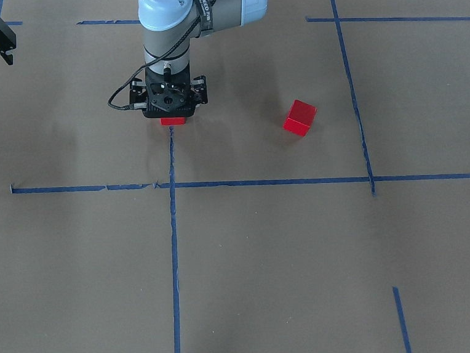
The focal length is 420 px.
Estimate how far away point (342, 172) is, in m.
0.86
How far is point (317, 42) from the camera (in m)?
0.99
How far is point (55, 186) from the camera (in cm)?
82.1
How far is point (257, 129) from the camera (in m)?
0.90
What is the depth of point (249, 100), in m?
0.92
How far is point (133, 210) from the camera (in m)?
0.81
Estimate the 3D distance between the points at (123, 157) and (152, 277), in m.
0.24
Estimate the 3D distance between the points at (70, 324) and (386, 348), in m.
0.54
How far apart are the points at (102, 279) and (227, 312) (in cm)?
22.9
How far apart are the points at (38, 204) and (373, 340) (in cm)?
65.2
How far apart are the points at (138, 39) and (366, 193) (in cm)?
59.5
